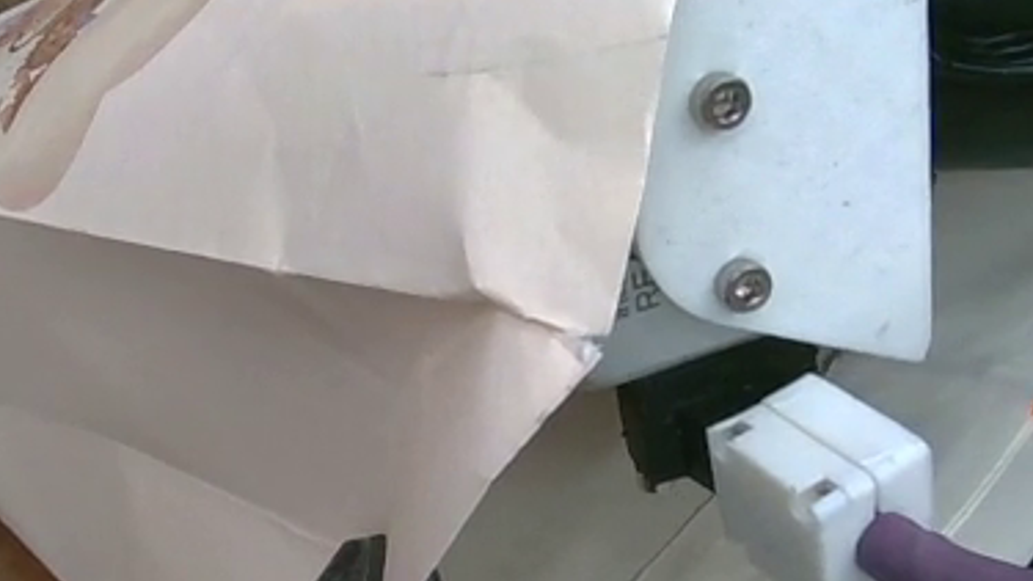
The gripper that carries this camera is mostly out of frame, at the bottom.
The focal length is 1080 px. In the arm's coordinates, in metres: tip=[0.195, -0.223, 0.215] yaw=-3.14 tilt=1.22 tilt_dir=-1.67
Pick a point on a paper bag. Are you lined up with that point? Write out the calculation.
Paper bag: pixel (230, 246)
Going straight down, the gripper lands at: (388, 568)
Error right in the picture ~ -0.026 m
Error up in the picture ~ 0.029 m
Picture right, in the arm's axes = (cos(yaw), sin(yaw)) = (cos(-3.14), sin(-3.14)) = (-1.000, -0.002)
Picture up, in the arm's axes = (-sin(yaw), cos(yaw)) = (0.002, -1.000)
Move = error right * picture right + error up * picture up = -0.026 * (-1.000, -0.002) + 0.029 * (0.002, -1.000) = (0.026, -0.029) m
Target = tip + move = (0.195, -0.223) + (0.026, -0.029) = (0.221, -0.252) m
Length of the move = sqrt(0.026**2 + (-0.029)**2) = 0.039 m
Lined up (within 0.02 m)? 0.039 >= 0.02, so no
